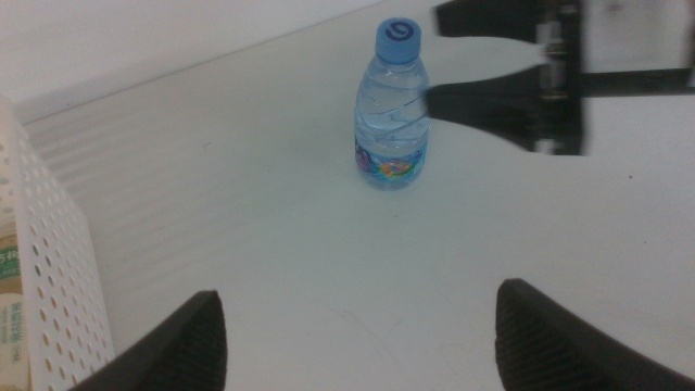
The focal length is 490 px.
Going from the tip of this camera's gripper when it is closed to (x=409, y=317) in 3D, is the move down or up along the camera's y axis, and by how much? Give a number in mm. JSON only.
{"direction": "down", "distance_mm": 66}

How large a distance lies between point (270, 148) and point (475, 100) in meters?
0.260

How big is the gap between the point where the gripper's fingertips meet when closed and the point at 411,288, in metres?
0.293

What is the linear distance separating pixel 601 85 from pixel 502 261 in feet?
0.597

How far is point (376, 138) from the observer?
0.402m

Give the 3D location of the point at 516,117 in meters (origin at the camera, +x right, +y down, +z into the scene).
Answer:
(0.093, -0.046, 0.279)

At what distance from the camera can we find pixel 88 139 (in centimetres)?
51.8

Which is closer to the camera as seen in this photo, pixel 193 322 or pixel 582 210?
pixel 193 322

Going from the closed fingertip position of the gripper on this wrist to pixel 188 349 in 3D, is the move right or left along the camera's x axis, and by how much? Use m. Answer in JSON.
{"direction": "left", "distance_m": 0.035}

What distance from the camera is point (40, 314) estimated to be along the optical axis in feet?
0.894

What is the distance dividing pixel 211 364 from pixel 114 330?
340 mm

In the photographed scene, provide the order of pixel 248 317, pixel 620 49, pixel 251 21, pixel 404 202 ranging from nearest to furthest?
pixel 620 49
pixel 248 317
pixel 404 202
pixel 251 21

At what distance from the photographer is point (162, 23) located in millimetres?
506

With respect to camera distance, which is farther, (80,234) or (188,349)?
(80,234)

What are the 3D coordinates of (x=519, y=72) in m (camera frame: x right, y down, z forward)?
(0.098, -0.074, 0.288)

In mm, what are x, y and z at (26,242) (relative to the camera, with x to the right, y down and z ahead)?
(-190, 26, 287)

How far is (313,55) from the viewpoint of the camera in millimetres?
574

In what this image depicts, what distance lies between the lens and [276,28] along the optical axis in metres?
0.571

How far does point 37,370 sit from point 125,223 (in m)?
0.233

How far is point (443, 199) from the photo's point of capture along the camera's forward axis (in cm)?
45.3

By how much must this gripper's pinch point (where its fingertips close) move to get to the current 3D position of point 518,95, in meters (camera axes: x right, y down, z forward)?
(0.090, -0.087, 0.159)

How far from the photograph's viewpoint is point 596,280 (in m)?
0.401

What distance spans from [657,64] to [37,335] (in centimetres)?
35.3

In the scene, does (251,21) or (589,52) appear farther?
(251,21)

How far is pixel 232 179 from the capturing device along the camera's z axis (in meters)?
0.478

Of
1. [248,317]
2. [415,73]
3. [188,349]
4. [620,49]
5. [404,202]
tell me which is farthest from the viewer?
[404,202]

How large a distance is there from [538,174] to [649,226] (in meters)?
0.102
